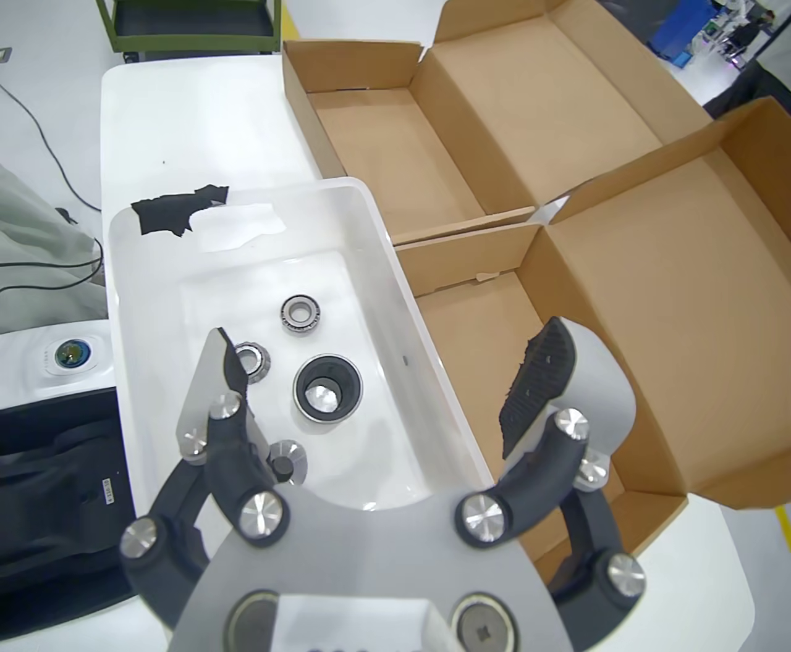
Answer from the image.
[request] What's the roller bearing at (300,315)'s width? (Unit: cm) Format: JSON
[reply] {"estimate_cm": 3.7}
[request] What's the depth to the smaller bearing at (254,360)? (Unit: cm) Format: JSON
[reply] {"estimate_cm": 27.0}
